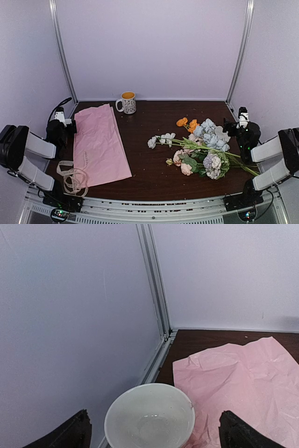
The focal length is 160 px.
Prompt: i need the depth for point [66, 352]
(in cm) Leave out the unit.
Response: 19.0

Prompt: What's the spatial distance between the white bowl seen at [150, 417] and point [61, 342]? (in cm) Leave out the unit.
Response: 16.8

Prompt: Who is nearer to the camera, point [183, 328] or the white bowl seen at [150, 417]?
Response: white bowl seen at [150, 417]

Prompt: How far away does point [61, 342] sit from the point where this was shot? (in cm) Leave out the unit.
Response: 18.1

Prompt: What depth does the camera see point [245, 276] at? (in cm) Leave out the unit.
Response: 34.7

